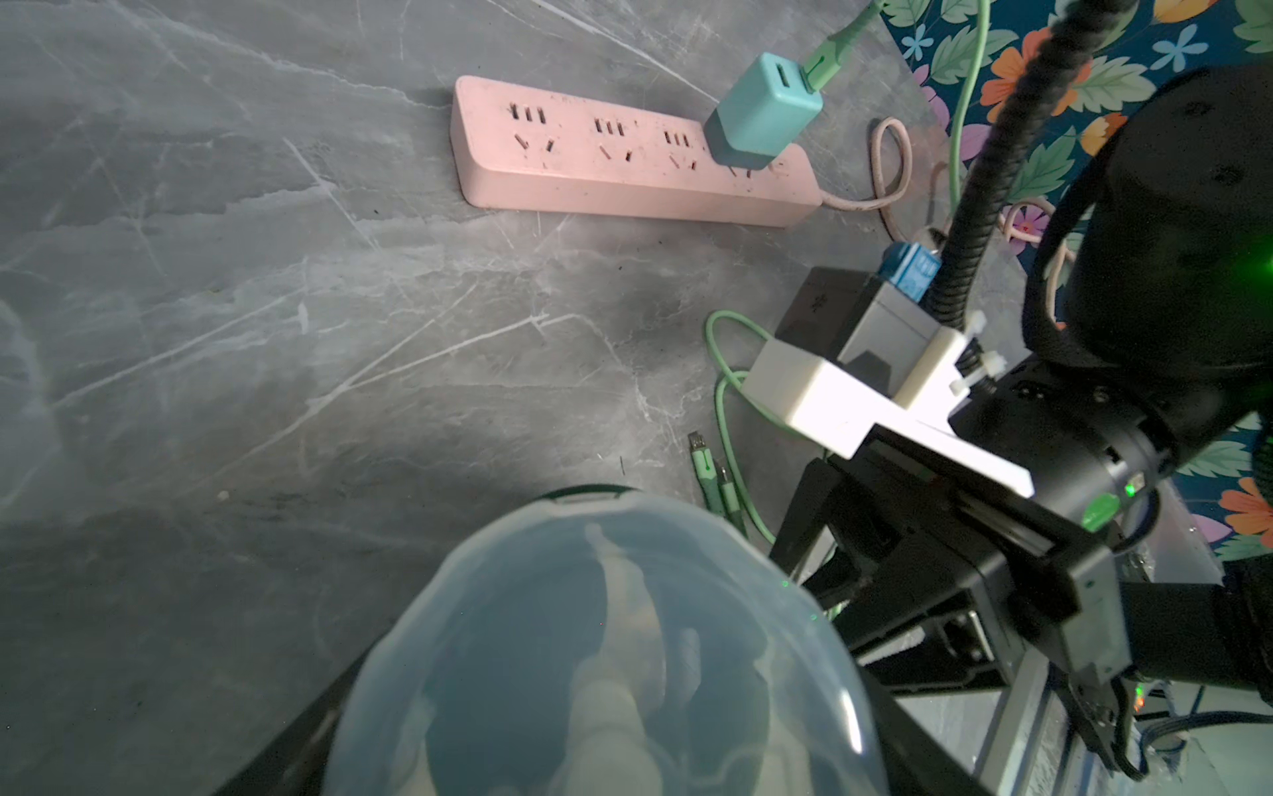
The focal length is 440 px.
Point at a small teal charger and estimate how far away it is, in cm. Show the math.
Pixel: (763, 115)
Edge pixels: (766, 52), (823, 102)
Span in pixels = sqrt((823 - 766)**2 + (102 - 52)**2) = 76 px
Physical span ~ 3.7 cm
Distance from the camera = focal length * physical span / span in pixels = 440 * 3.7 / 76 = 21.4 cm
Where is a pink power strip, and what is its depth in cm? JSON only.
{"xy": [619, 172], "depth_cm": 21.6}
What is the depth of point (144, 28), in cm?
16.4
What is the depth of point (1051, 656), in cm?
13.6
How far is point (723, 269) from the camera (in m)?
0.27
